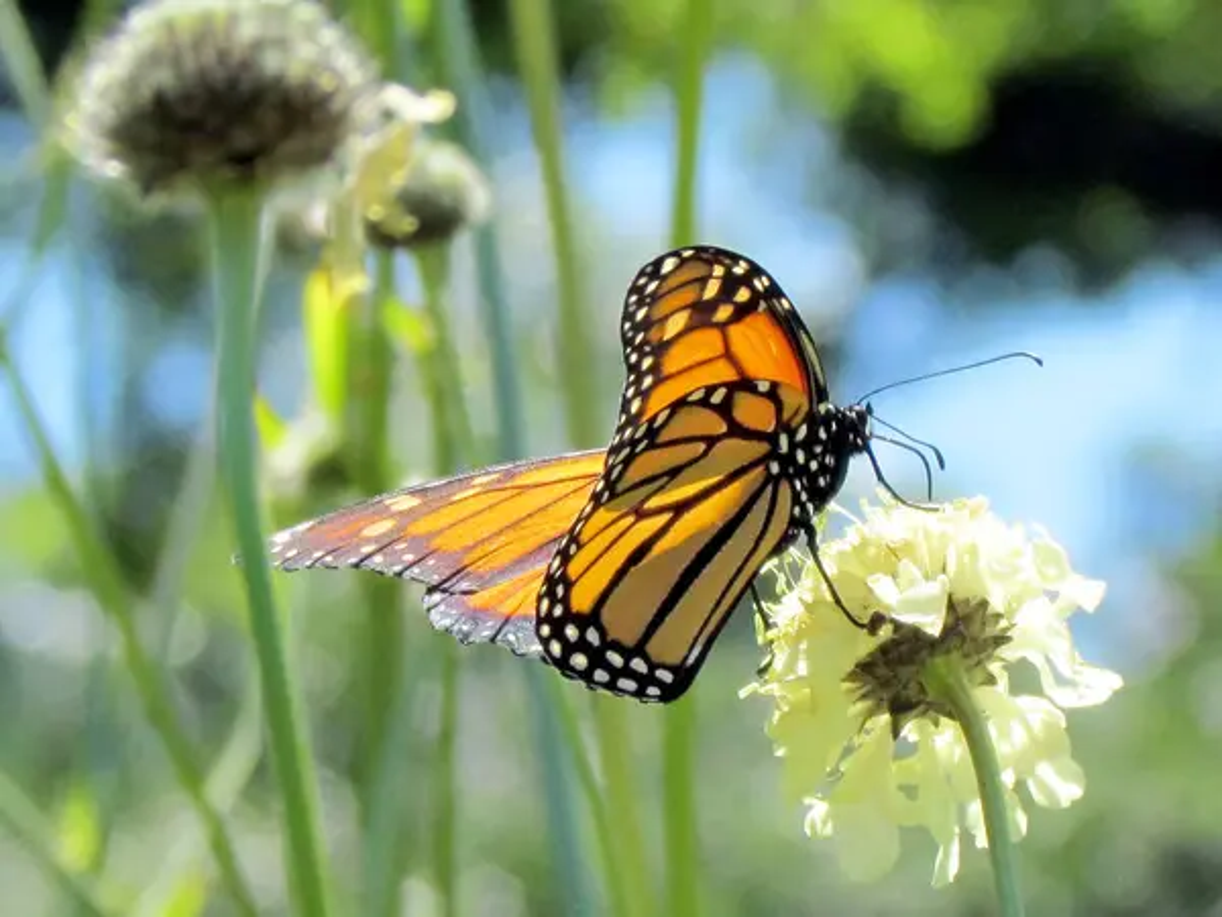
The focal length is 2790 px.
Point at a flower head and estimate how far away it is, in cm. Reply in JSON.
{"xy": [893, 691], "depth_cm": 21.7}
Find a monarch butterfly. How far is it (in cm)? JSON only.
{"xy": [634, 500], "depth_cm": 26.4}
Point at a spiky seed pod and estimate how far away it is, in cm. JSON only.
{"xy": [430, 198], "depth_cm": 33.0}
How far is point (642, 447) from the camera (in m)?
0.257
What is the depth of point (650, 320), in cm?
25.9
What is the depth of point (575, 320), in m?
0.278
